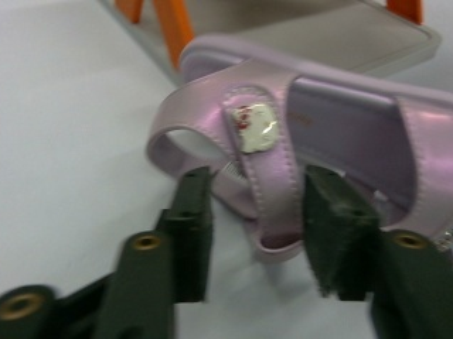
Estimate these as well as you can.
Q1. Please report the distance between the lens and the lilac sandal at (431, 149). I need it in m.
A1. 0.101 meters

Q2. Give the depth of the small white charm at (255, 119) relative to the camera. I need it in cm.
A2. 8.9 centimeters

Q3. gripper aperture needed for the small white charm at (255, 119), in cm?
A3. 1.2 centimeters

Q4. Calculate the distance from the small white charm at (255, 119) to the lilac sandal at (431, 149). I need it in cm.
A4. 6.0 centimeters

